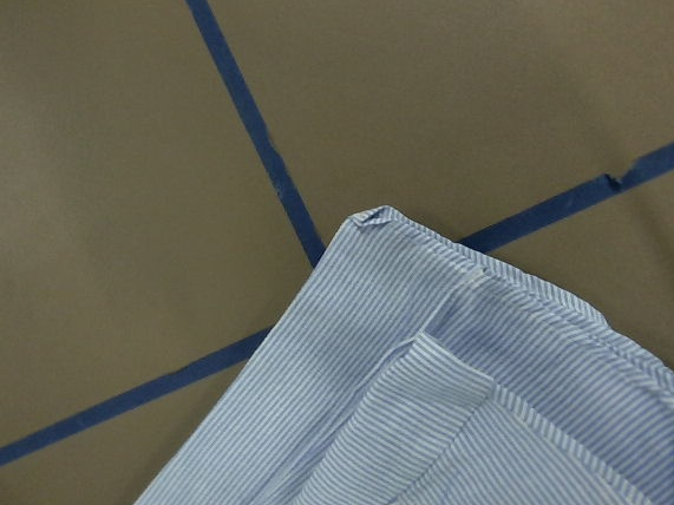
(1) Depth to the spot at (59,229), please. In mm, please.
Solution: 296
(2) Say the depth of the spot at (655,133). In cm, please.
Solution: 21.1
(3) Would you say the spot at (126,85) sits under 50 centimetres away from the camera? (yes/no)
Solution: Yes.
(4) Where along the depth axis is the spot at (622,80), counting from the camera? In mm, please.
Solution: 213
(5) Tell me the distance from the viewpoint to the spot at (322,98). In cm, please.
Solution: 24.9
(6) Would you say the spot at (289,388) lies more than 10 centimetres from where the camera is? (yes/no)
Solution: Yes.
